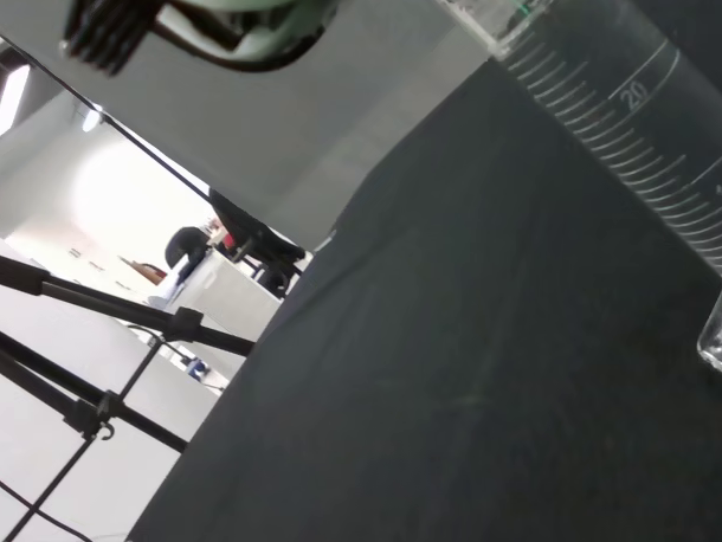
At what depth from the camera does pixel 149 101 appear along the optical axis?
2.316m

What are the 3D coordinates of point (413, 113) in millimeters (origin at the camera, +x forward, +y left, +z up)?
(2046, -149, 448)

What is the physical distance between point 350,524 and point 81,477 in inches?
64.71

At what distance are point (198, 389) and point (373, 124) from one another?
0.974 meters

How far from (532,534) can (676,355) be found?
0.065 meters

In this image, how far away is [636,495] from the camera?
0.183 meters

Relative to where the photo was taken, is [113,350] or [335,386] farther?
[113,350]

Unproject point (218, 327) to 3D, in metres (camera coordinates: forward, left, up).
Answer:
(2.788, 0.550, -0.217)

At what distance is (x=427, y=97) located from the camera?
78.60 inches

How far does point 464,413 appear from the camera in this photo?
28.7cm

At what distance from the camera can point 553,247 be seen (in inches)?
12.81

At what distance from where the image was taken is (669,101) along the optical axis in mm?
149

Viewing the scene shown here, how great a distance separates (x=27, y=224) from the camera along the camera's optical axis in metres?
7.762

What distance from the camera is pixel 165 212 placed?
815.3cm

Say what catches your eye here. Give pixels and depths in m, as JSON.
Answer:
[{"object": "graduated cylinder", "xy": [638, 115], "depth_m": 0.150}]

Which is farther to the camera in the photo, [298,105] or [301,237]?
[301,237]

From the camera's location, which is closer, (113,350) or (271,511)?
(271,511)

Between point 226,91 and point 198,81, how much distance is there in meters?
0.090
